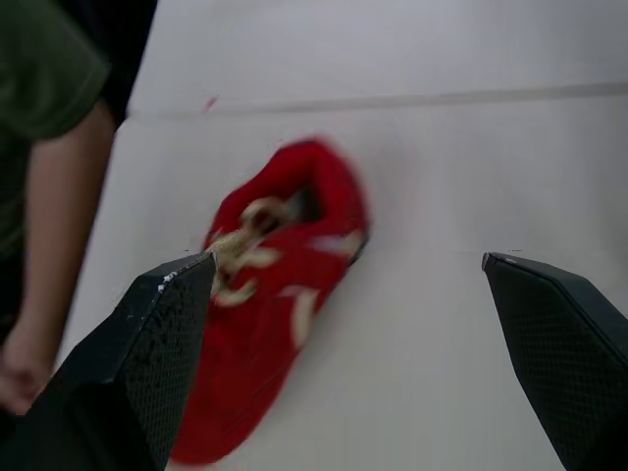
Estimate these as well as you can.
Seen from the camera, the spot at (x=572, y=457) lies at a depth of 6.6 centimetres.
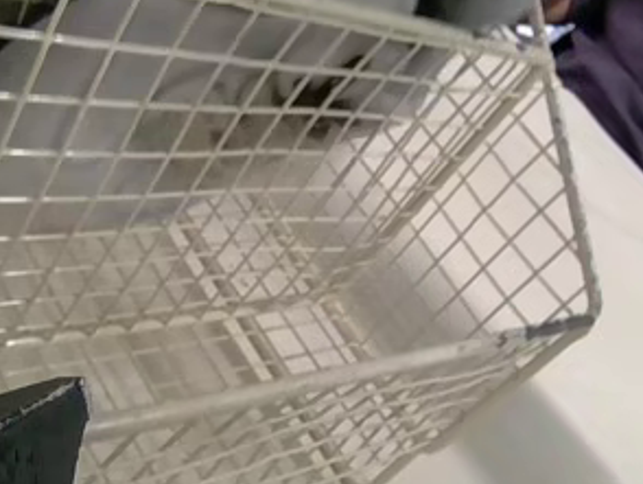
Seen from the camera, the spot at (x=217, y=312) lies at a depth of 28.7 centimetres.
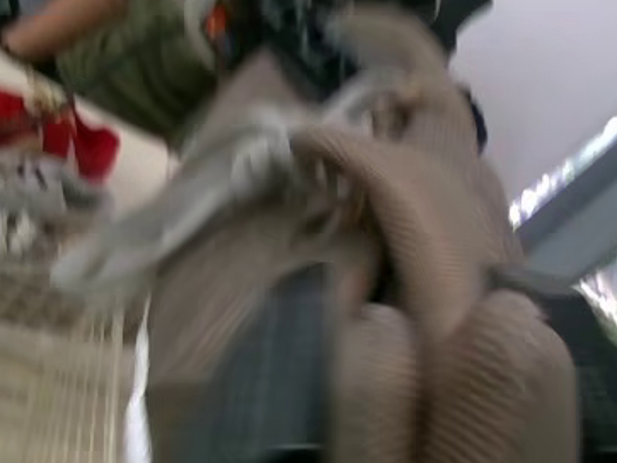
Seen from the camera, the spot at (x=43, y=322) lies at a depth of 41.3 centimetres.
